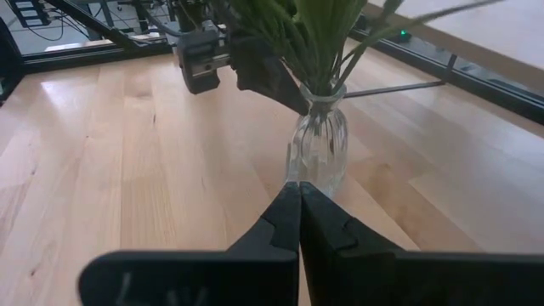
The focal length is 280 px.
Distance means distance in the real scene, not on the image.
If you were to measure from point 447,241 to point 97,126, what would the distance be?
1.458ft

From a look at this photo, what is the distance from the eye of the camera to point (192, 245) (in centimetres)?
23.6

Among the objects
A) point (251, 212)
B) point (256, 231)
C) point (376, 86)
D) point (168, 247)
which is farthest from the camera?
point (376, 86)

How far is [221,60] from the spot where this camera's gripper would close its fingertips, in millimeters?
168

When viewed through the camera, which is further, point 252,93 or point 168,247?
point 252,93

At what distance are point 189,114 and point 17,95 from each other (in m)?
0.327

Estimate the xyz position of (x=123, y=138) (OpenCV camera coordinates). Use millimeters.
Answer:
(-197, -16, 365)

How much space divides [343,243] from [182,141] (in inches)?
12.78

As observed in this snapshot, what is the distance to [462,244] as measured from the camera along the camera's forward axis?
230 mm

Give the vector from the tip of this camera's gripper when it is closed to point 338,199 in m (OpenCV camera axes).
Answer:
(0.056, 0.030, 0.164)

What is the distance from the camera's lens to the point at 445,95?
0.436 metres

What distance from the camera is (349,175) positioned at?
0.981 ft

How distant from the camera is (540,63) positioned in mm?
163

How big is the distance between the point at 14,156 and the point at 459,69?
0.668 metres

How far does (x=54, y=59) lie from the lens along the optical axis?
1.811 feet

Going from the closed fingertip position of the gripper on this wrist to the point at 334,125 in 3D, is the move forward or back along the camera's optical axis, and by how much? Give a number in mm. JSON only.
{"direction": "forward", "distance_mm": 120}

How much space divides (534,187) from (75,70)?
75.0 centimetres

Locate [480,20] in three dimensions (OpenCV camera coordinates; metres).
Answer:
(0.174, -0.108, 0.227)

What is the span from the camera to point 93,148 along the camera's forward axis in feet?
1.146

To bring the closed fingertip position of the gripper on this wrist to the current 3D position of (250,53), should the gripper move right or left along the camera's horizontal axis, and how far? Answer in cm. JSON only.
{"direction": "left", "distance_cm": 2.8}

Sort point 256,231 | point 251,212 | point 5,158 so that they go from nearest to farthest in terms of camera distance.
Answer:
point 256,231
point 251,212
point 5,158

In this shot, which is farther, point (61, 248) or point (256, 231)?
point (61, 248)

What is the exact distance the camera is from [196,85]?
0.809ft

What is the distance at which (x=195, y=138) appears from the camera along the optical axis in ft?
1.190

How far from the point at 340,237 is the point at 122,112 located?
1.439 feet

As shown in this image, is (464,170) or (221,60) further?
(464,170)

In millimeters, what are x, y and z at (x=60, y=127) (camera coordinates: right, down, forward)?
(-301, -33, 389)
